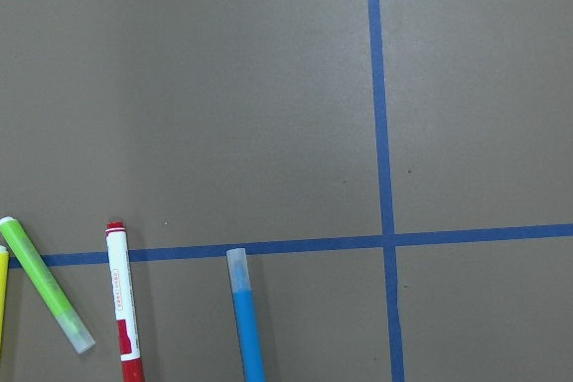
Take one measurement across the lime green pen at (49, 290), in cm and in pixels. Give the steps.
Physical size: about 13.2 cm
Edges: (4, 218), (87, 349)
Size in the image = sqrt((87 - 4)^2 + (349 - 218)^2) = 155 px
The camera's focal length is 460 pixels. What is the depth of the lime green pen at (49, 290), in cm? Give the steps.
Depth = focal length * physical size / size in the image = 460 * 13.2 / 155 = 39.2 cm
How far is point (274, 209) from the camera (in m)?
0.386
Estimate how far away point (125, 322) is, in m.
0.369
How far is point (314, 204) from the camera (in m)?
0.385
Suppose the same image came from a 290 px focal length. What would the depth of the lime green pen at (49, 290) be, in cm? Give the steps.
Depth = focal length * physical size / size in the image = 290 * 13.2 / 155 = 24.7 cm
